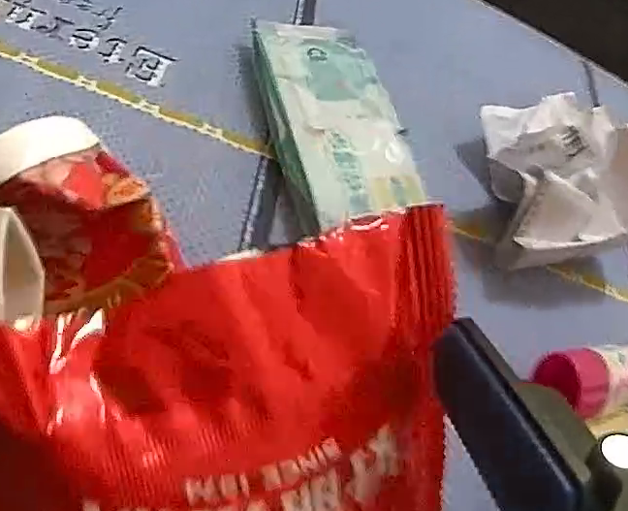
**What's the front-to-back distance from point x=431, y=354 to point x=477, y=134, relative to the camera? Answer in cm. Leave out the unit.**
11.5

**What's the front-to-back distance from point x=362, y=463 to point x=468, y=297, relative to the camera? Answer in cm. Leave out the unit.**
7.9

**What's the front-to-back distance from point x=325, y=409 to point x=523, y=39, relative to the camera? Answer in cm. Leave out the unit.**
18.6

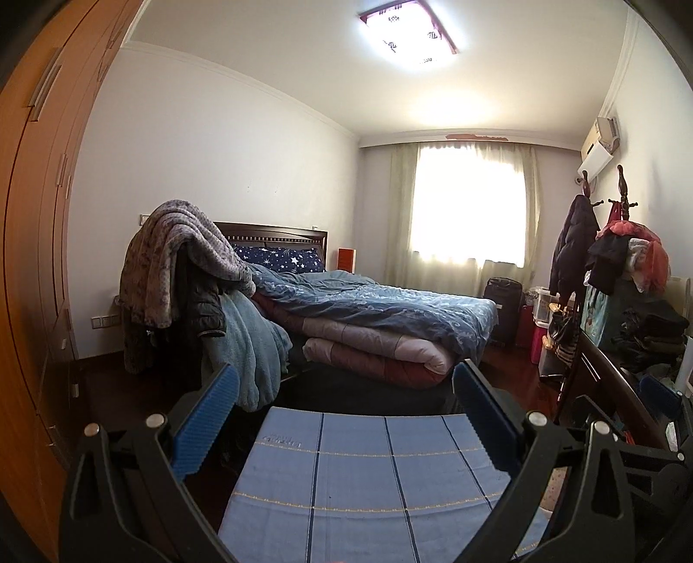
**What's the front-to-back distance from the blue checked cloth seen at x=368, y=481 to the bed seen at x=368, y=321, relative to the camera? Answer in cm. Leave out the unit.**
49.6

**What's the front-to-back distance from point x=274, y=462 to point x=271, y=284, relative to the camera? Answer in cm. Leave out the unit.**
81.8

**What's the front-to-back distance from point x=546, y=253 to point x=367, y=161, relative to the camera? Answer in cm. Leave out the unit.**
120.7

